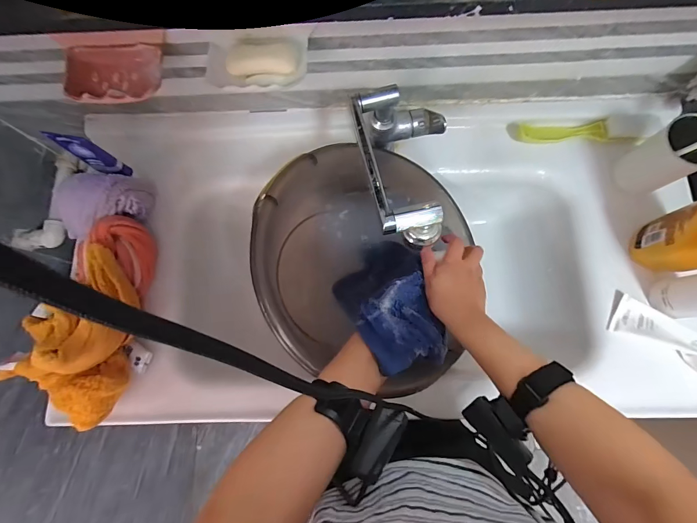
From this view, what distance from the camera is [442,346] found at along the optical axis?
445 millimetres

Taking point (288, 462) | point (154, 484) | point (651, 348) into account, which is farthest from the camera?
point (154, 484)

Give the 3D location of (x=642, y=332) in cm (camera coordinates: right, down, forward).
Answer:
(43.4, 10.4, 50.4)

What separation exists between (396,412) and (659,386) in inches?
17.16

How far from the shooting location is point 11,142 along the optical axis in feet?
2.132

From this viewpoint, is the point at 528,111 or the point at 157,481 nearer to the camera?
the point at 528,111

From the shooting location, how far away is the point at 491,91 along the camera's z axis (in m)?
0.568

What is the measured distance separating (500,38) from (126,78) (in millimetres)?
509

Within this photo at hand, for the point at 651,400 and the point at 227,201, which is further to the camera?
the point at 227,201

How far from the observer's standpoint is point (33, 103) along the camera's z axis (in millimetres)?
563

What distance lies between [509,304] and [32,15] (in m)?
0.819

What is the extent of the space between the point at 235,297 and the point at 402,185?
14.72 inches

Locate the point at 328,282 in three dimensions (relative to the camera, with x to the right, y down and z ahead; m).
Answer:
(-0.035, 0.037, 0.595)

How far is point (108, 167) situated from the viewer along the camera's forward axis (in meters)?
0.543

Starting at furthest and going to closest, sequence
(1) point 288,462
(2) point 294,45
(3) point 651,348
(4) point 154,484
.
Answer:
(4) point 154,484 → (3) point 651,348 → (2) point 294,45 → (1) point 288,462

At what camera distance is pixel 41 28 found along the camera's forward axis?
395 mm

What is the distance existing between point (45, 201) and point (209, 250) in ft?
1.359

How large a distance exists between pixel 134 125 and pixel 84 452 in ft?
2.772

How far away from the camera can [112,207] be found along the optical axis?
54.9cm

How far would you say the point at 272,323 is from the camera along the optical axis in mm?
418

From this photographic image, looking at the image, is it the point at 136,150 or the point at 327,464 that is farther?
the point at 136,150

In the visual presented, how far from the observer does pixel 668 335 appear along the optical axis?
50.0 cm

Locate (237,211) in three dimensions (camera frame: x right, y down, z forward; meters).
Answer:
(-0.221, -0.099, 0.684)
